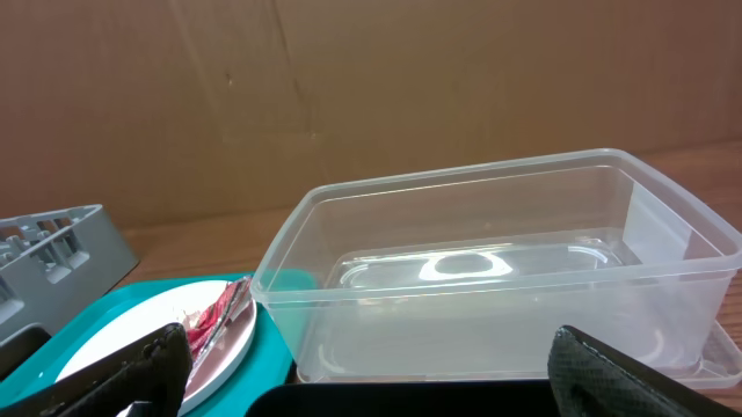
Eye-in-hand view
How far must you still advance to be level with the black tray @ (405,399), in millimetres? roughly 99mm
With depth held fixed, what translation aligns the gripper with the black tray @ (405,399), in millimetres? right 24mm, then down 144mm
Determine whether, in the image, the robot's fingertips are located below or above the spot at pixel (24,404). above
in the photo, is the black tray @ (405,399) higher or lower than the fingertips lower
